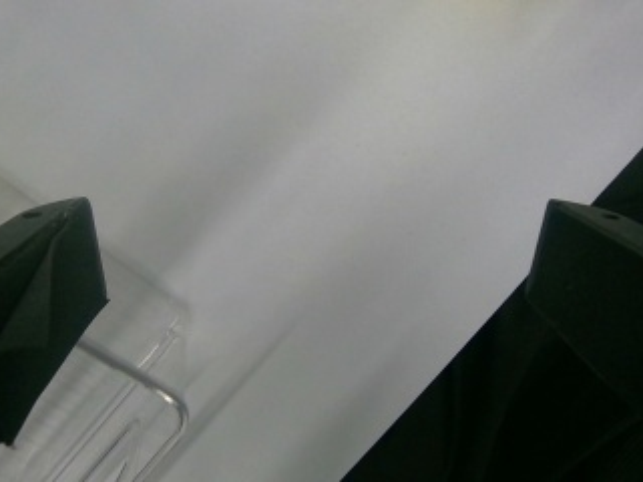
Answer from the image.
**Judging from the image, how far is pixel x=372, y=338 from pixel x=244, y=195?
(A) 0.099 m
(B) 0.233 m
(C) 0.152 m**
A

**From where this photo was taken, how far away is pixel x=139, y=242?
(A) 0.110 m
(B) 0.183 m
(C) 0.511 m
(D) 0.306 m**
B

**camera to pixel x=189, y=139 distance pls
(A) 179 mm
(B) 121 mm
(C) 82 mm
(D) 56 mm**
A

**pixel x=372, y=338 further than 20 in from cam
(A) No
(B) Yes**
A

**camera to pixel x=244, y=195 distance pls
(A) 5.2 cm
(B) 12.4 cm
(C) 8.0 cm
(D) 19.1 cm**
D

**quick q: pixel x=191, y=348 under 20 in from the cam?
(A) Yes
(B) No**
A

